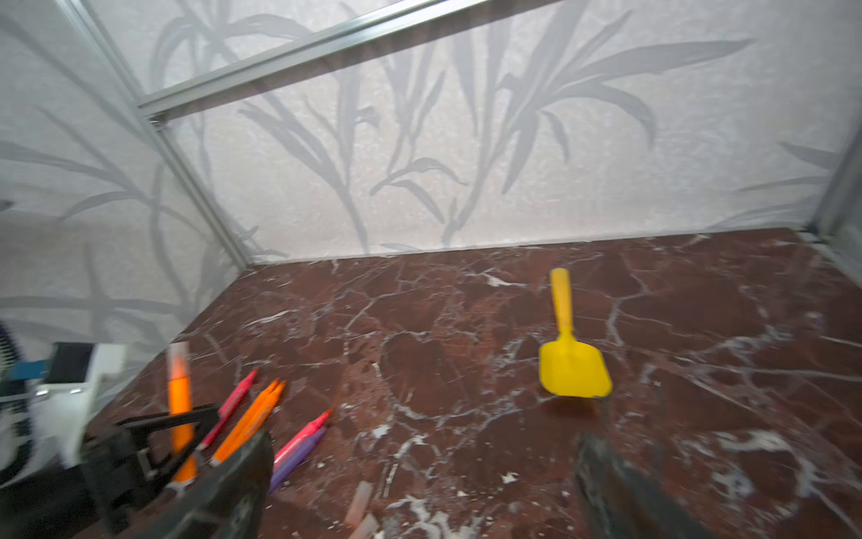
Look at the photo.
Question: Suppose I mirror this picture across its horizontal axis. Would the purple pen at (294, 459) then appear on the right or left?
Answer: left

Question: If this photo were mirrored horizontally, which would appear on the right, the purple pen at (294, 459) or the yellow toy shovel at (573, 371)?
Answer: the purple pen

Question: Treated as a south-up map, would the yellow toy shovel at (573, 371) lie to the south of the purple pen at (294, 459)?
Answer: yes

